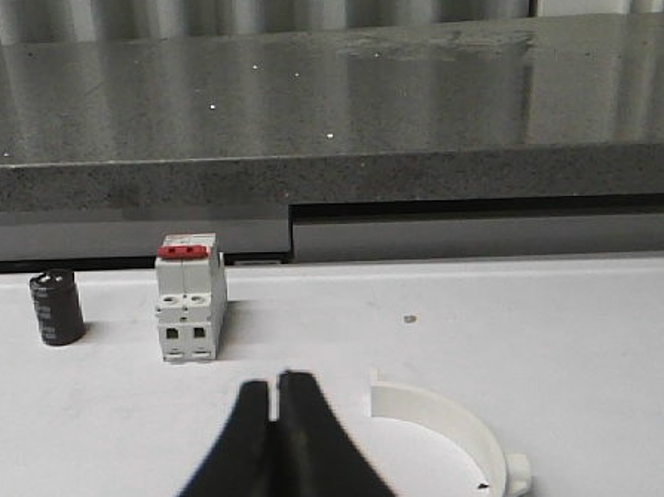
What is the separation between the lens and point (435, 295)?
1.798 ft

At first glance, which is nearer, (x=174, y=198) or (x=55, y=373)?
(x=55, y=373)

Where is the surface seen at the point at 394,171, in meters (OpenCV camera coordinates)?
(0.046, -0.058, 0.549)

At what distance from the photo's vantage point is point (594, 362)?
0.470 m

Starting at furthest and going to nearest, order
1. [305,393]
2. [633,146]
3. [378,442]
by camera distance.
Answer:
[633,146] → [378,442] → [305,393]

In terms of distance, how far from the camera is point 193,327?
46.2 centimetres

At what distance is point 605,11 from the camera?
1093 mm

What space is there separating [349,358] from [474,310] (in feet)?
0.346

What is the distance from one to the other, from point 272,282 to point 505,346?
182 mm

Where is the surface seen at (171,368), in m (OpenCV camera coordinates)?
(-0.104, 0.078, 0.469)

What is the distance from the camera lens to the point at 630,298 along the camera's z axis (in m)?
0.538

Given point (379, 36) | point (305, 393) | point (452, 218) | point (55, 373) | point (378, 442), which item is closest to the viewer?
point (305, 393)

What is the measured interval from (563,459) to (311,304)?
209mm

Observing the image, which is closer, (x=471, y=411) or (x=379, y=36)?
(x=471, y=411)

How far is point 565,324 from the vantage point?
0.509 m

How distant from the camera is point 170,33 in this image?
3.566 feet

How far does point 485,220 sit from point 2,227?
1.273 ft

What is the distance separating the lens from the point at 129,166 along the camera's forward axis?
1.776 feet

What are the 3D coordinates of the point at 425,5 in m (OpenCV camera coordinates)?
(0.134, -0.353, 1.070)

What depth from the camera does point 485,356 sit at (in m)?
0.476

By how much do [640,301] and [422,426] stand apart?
0.211 meters

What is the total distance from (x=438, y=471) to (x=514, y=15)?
0.870 m

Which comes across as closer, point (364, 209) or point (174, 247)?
point (174, 247)
